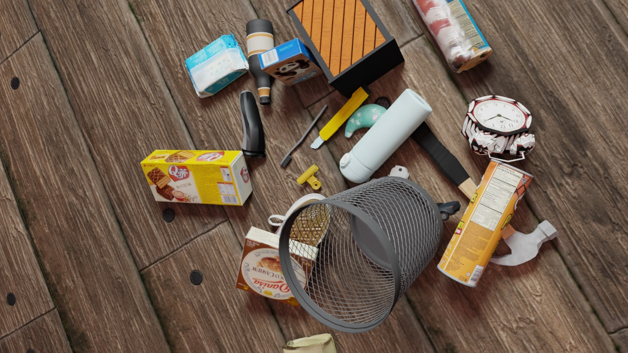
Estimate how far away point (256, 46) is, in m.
0.963
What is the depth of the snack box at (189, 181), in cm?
100.7
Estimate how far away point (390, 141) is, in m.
0.842
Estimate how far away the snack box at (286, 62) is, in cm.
91.8
